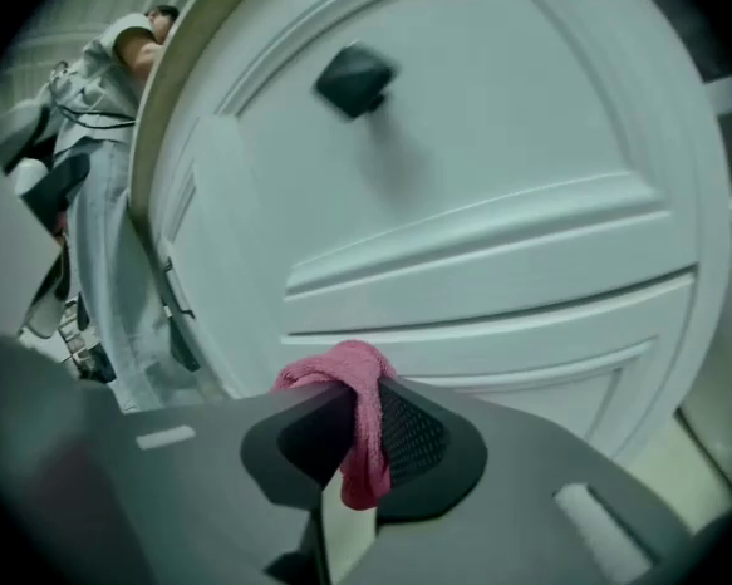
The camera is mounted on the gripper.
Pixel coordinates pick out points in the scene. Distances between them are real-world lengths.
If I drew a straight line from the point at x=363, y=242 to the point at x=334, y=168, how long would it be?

Approx. 42 millimetres

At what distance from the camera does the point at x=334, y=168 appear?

Approx. 85 millimetres

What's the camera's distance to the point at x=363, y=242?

Approx. 96 millimetres

